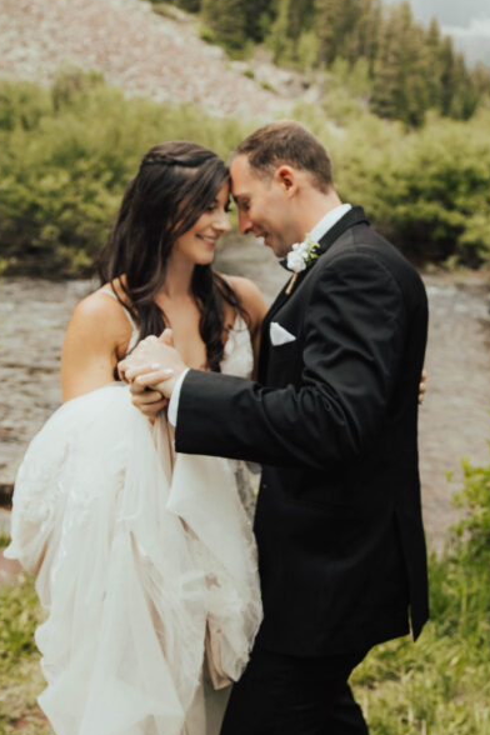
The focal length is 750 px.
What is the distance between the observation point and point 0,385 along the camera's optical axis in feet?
34.5

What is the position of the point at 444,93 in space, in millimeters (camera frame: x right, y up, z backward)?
(18421, 25342, -65864)

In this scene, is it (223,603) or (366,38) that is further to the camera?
(366,38)

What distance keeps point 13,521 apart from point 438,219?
21572mm

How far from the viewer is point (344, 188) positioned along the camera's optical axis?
75.9 feet

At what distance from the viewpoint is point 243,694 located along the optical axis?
2162mm

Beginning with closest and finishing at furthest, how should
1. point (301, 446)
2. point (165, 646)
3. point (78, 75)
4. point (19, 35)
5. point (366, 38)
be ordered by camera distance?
point (301, 446)
point (165, 646)
point (78, 75)
point (19, 35)
point (366, 38)

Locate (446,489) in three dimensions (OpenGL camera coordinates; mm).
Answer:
(2065, -1222, -7708)

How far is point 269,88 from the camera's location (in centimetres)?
6103

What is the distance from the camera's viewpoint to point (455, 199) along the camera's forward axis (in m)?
21.9

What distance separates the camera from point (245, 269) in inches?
768

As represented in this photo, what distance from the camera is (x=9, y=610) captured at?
4437 millimetres

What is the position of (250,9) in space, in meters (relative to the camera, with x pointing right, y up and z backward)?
(0.54, 37.32, -74.46)

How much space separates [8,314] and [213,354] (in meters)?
12.5

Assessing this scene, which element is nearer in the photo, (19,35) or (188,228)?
(188,228)

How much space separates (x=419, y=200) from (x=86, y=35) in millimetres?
41301

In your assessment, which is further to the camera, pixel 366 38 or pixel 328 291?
pixel 366 38

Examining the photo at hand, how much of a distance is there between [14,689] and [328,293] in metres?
2.81

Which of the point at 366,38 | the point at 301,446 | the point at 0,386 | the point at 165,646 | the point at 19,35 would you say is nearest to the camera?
the point at 301,446

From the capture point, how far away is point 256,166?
88.4 inches

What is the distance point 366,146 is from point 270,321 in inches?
906

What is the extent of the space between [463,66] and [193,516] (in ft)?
251

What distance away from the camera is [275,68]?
232 ft
